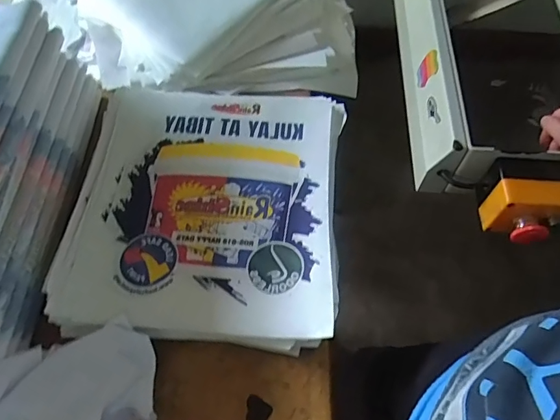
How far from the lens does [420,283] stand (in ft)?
4.373

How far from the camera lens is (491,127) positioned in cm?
169.2

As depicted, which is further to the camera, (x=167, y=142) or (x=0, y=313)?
(x=167, y=142)

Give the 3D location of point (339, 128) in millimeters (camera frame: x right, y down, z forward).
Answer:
(93, -128, 726)

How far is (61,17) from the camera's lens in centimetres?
98.9

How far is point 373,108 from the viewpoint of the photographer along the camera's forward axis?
1420mm

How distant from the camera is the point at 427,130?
23.83 inches

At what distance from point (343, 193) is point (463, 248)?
0.387m

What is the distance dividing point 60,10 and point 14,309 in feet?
2.351

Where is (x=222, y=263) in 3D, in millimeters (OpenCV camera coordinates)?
(-75, 71, 611)

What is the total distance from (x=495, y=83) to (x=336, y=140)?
126.9 cm

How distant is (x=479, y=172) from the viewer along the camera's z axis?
574 millimetres

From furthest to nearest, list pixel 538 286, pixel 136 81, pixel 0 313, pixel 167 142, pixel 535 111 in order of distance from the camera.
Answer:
pixel 535 111 → pixel 538 286 → pixel 136 81 → pixel 167 142 → pixel 0 313

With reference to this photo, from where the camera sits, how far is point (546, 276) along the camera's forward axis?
1342mm

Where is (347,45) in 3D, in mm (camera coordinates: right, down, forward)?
(127, -309, 869)

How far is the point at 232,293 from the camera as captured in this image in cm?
59.0

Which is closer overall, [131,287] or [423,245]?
[131,287]

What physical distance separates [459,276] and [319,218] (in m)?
0.865

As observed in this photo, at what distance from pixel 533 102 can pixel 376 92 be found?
704 mm

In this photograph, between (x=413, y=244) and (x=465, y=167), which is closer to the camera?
(x=465, y=167)

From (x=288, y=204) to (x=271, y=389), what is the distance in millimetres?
245

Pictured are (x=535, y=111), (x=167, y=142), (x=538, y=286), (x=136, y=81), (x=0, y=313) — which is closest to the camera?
(x=0, y=313)

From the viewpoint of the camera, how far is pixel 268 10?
84.5cm
